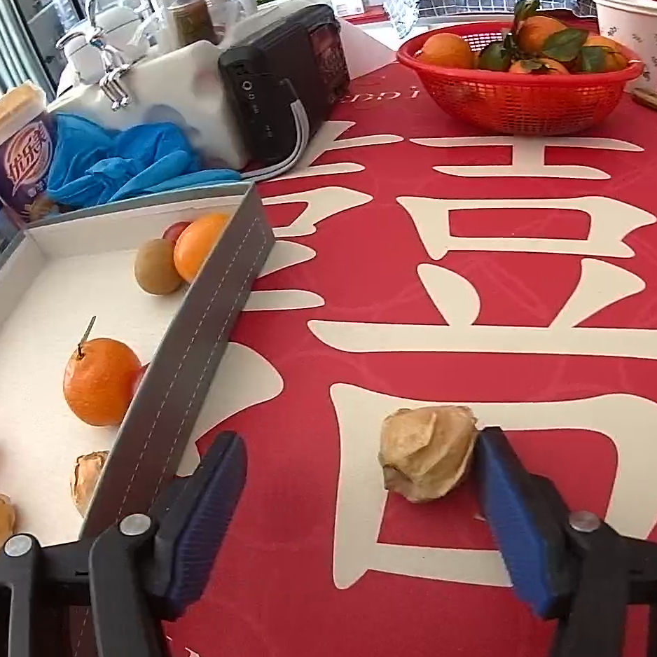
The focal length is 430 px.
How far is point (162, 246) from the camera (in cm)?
18.9
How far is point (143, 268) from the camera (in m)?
0.186
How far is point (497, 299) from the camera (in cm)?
16.2
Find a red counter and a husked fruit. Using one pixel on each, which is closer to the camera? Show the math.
Red counter: at (578, 242), depth ≈ 17.3 cm
Husked fruit: at (429, 460), depth ≈ 10.2 cm
Comparison: 10.2 < 17.3
Closer: husked fruit
